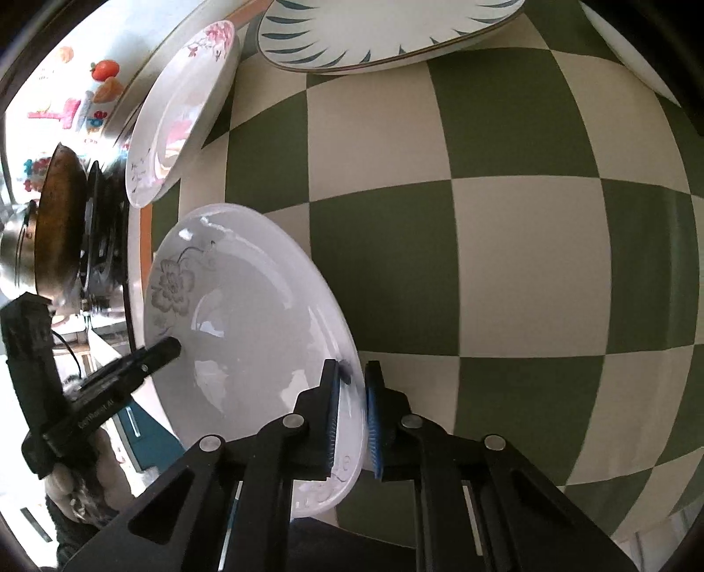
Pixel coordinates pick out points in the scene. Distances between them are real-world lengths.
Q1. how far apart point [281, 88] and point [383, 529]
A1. Roughly 32 cm

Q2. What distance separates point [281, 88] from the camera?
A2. Roughly 14 cm

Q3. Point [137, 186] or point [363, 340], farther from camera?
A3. Point [137, 186]

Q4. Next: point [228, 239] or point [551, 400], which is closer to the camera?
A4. Point [551, 400]

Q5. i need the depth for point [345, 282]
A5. Roughly 14 cm

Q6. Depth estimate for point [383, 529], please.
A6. Roughly 14 cm

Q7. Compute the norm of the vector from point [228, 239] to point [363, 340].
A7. Roughly 10 cm

